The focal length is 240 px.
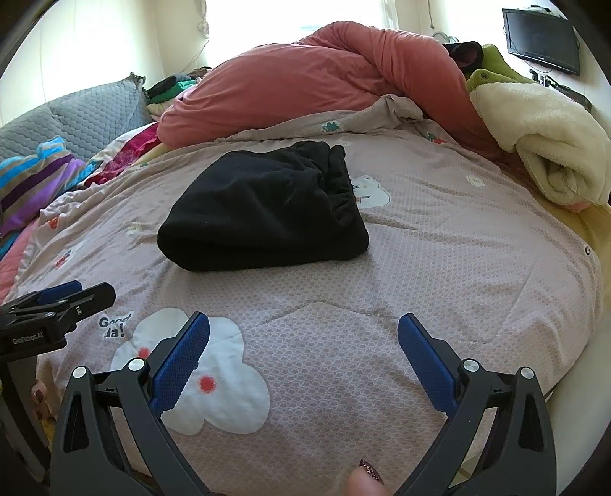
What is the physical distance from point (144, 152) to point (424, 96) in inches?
41.53

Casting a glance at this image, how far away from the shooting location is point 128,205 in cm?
40.5

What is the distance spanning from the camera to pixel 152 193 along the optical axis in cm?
43.0

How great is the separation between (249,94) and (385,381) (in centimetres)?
62.5

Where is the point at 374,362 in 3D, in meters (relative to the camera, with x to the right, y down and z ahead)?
(0.044, 0.070, 0.131)

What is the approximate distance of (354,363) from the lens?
133mm

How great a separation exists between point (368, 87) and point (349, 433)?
0.677 m

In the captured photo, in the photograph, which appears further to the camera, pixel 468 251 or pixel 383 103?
pixel 383 103

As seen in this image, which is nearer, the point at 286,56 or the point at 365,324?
the point at 365,324

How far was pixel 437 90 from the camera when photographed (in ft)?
1.162

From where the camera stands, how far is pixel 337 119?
1.564ft

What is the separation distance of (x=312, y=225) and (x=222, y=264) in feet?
0.308

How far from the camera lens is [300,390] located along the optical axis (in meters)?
0.124

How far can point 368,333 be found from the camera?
14.8 cm

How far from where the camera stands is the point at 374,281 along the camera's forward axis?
18.3 cm

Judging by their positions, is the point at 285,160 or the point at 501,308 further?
the point at 285,160

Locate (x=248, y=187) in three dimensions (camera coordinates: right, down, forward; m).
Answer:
(-0.054, -0.061, 0.219)
